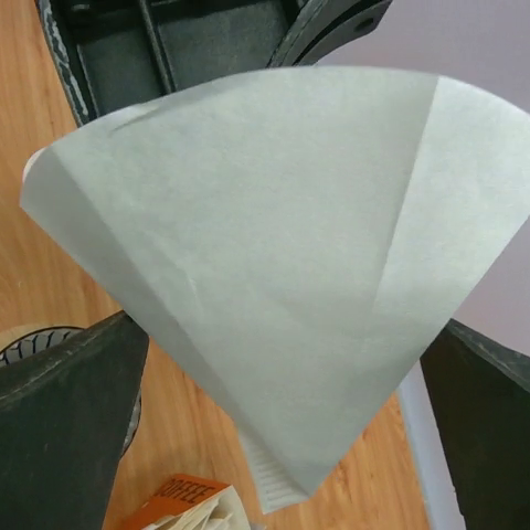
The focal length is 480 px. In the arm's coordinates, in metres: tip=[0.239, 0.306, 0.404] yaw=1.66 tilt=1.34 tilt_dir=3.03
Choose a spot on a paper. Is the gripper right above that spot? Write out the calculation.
Paper: at (257, 281)
Going straight down, the gripper lands at: (267, 319)
Offset right in the picture ≈ -0.028 m
Offset up in the picture ≈ -0.003 m
Picture right, in the arm's axes = (cos(yaw), sin(yaw)) = (cos(1.66), sin(1.66)) = (-0.089, 0.996)
Picture up, in the arm's axes = (-sin(yaw), cos(yaw)) = (-0.996, -0.089)
Move = offset right × picture right + offset up × picture up = -0.028 × (-0.089, 0.996) + (-0.003) × (-0.996, -0.089) = (0.005, -0.028) m
New position = tip + move = (0.239, 0.306) + (0.005, -0.028) = (0.244, 0.278) m
Length of the move = √(0.005² + (-0.028)²) = 0.028 m
Lined up (within 0.02 m)? 0.028 ≥ 0.02, so no
